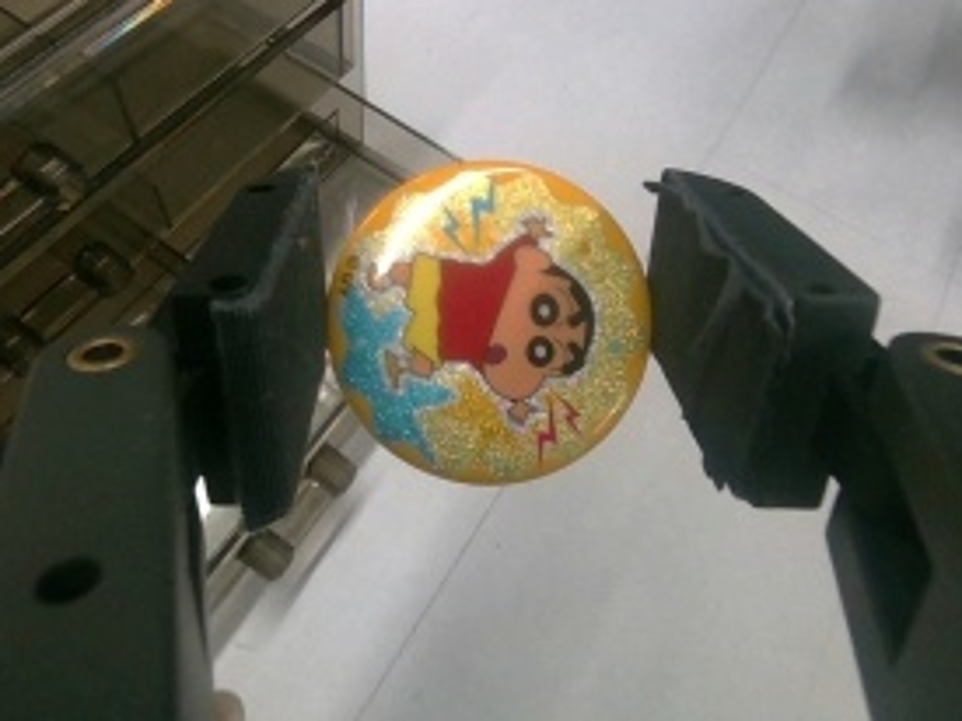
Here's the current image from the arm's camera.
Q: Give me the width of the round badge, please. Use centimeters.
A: Something like 4.0 cm.
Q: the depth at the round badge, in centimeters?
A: It's 9.3 cm away.
